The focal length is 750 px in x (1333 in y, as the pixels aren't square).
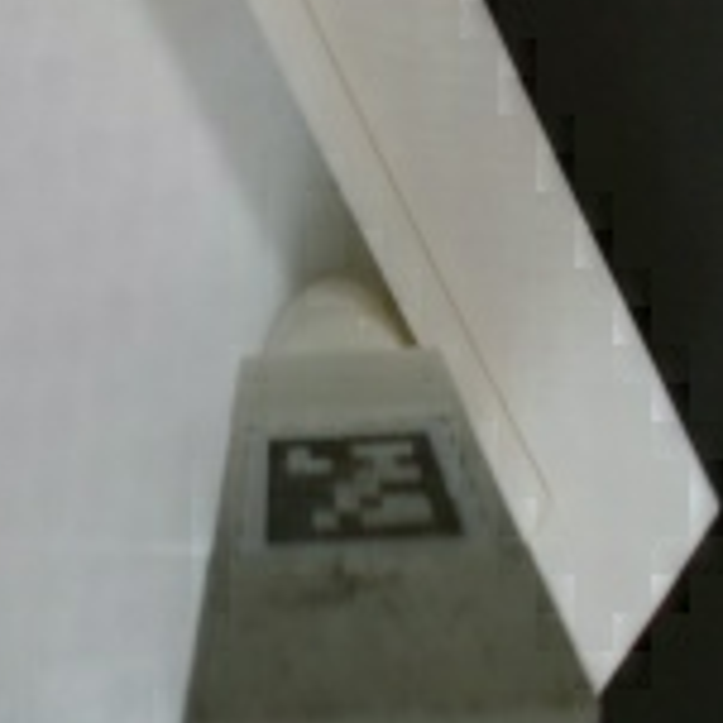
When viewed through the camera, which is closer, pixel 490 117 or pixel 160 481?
pixel 490 117

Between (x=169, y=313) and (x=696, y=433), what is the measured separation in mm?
107

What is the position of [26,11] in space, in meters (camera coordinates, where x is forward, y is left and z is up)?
(0.141, 0.063, 0.037)

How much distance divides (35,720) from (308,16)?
0.101m

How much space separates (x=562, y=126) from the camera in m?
0.150

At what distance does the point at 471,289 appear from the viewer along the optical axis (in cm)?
12.5

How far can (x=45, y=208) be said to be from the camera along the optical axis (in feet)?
0.475

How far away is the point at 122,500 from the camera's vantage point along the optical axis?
15.1 cm

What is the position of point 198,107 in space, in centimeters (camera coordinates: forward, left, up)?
(14.4, 3.1, 2.7)

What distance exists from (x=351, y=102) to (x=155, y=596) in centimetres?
7.3

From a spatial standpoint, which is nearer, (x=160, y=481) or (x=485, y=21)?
(x=485, y=21)

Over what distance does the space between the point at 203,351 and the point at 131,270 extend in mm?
17

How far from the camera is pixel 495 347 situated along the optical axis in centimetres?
12.6

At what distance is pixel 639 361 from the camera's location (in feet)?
0.420

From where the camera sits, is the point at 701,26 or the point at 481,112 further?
the point at 701,26

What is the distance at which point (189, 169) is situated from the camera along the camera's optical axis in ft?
0.477

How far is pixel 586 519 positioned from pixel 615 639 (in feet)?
0.044

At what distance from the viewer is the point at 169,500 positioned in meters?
0.152

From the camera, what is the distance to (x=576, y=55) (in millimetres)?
149

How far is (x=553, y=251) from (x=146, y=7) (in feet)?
0.257

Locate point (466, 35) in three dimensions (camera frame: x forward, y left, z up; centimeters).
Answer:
(12.1, -1.6, 2.9)
